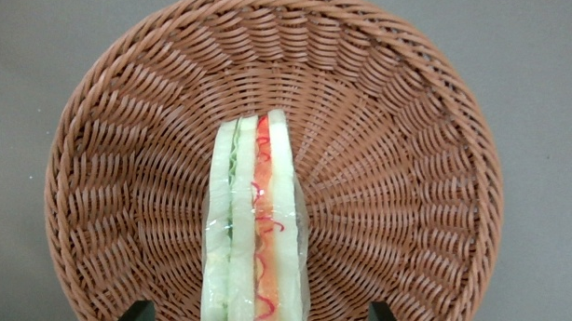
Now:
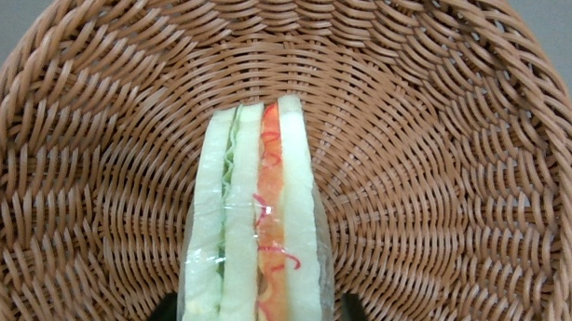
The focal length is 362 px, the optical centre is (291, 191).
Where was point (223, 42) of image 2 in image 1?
[226, 69]
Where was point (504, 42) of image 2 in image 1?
[427, 68]
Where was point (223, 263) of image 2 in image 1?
[231, 228]
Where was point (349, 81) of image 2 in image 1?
[323, 96]
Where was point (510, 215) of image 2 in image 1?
[447, 194]
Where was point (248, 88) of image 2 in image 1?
[246, 104]
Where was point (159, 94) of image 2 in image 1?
[178, 110]
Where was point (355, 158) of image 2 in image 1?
[329, 154]
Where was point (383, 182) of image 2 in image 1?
[351, 172]
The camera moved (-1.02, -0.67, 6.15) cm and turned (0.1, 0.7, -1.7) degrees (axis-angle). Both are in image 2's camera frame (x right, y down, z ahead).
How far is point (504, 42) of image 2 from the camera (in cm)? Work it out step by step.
In image 1: (427, 68)
Lens distortion: small
Without the rotation = (427, 68) rotated by (-0.1, -0.7, 1.7) degrees = (425, 73)
Shift in x = 425 - 504 = -79 px
Pixels from centre = 425 - 291 = 134 px
Depth = (focal length * move right - pixels from centre * move ahead) / shift = (362 * (-1.02) - 134 * 6.15) / (-79) = (-369.24 - 824.1) / (-79) = -1193.34 / (-79) = 15.1 cm
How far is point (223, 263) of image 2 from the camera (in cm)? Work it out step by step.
In image 1: (231, 228)
Lens distortion: small
Without the rotation = (231, 228) rotated by (-0.1, -0.7, 1.7) degrees = (225, 227)
Shift in y = 227 - 263 = -36 px
Pixels from centre = 227 - 191 = 36 px
Depth = (focal length * move down - pixels from centre * move ahead) / shift = (362 * (-0.67) - 36 * 6.15) / (-36) = (-242.54 - 221.4) / (-36) = -463.94 / (-36) = 12.9 cm
